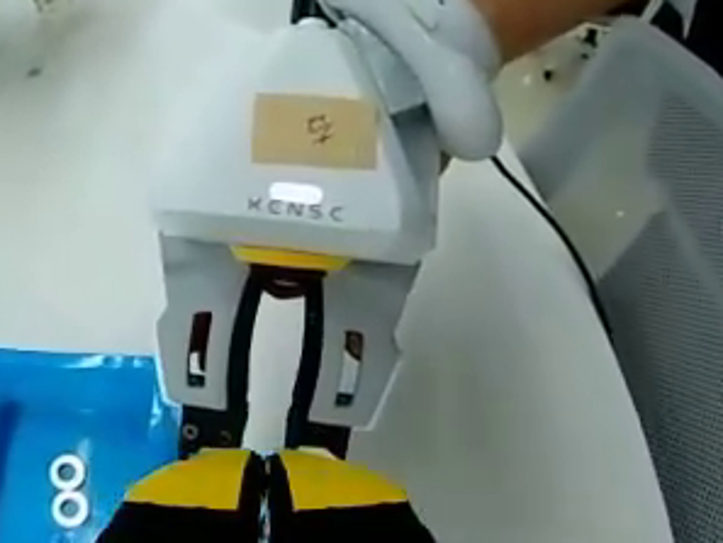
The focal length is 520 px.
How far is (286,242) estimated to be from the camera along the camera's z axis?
106 mm

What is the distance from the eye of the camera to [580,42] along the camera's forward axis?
232.7 centimetres

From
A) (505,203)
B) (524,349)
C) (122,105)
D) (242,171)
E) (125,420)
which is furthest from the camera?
(122,105)

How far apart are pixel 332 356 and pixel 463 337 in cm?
15.6

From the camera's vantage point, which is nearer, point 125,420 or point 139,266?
point 125,420

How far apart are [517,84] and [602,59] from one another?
1.88 meters

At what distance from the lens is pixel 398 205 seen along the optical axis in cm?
10.4

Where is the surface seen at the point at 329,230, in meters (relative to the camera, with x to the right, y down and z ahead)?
(-0.006, -0.008, 0.103)

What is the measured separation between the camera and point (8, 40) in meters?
0.51

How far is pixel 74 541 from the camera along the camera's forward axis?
0.640 feet

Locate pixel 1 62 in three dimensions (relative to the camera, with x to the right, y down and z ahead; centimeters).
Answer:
(-43.1, -25.1, 47.3)

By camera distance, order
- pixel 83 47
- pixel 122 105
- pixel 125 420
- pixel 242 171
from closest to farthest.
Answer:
1. pixel 242 171
2. pixel 125 420
3. pixel 122 105
4. pixel 83 47

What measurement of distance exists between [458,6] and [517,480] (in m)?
0.24

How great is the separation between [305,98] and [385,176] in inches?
0.91

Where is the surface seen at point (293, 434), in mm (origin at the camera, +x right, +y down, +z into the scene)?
(-22, 58, 175)

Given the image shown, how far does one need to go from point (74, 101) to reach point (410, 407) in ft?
1.37

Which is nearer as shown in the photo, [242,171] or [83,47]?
[242,171]

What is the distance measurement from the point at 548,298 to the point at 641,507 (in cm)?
15.4

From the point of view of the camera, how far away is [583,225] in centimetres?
40.5

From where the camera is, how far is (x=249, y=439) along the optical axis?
252 millimetres

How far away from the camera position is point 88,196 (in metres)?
0.35

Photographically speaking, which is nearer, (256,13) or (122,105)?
(122,105)

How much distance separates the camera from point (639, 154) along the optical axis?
14.03 inches
